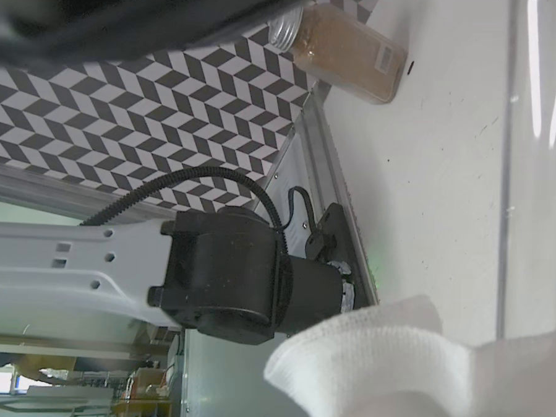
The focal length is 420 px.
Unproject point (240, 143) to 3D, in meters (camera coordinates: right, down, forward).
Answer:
(-0.045, -0.084, 0.617)

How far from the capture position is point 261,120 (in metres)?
0.594

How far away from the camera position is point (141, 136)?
0.602m

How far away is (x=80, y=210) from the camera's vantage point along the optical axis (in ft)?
2.103

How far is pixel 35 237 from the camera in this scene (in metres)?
0.315

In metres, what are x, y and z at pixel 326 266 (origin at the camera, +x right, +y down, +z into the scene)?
(0.045, 0.048, 0.358)

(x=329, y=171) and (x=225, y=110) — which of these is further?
(x=225, y=110)

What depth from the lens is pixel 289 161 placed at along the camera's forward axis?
0.566 meters

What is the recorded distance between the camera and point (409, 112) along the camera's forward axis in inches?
13.43

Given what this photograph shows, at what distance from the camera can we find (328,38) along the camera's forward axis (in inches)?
13.98

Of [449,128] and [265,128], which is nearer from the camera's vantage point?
[449,128]

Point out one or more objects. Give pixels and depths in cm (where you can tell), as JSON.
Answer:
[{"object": "tube", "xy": [546, 101]}, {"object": "brown spice jar", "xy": [348, 52], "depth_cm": 36.0}]

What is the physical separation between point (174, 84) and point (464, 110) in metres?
0.383

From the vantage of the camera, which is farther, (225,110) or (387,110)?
(225,110)

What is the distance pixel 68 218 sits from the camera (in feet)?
2.117

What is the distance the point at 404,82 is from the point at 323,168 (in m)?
0.134

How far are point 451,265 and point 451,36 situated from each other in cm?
17.5

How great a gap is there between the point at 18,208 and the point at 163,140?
0.201 meters
